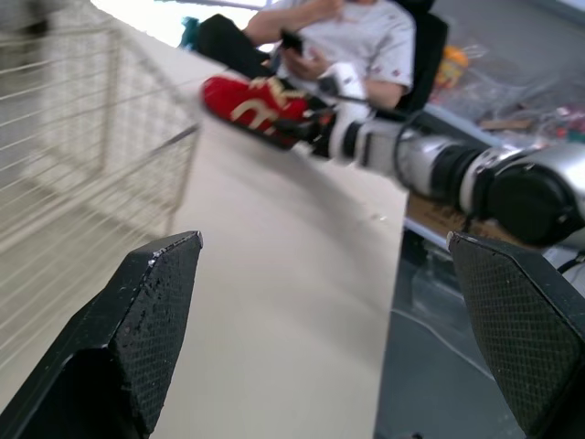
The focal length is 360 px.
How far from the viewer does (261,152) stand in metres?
0.48

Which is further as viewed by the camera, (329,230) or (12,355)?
(329,230)

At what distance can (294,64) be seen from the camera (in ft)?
3.55

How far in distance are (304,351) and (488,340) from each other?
0.651 feet

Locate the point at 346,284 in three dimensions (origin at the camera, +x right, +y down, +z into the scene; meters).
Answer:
(0.049, 0.063, 0.340)

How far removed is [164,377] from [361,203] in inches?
16.46

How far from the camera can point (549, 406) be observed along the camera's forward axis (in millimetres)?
62

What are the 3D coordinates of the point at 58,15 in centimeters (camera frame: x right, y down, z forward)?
(-11.2, -9.6, 16.8)

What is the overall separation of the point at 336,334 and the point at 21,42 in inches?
10.47

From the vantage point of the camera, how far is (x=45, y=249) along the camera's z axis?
0.25m

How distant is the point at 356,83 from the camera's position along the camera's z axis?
0.42 m

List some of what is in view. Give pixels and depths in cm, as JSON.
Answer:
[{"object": "white shirt", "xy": [366, 37], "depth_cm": 118.2}]

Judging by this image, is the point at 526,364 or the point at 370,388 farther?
the point at 370,388

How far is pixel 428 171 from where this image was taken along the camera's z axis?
354mm

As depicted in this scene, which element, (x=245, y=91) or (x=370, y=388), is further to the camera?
(x=245, y=91)

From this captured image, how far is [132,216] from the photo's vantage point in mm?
297

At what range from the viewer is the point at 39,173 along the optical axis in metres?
0.29

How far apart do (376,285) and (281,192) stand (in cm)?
15.2
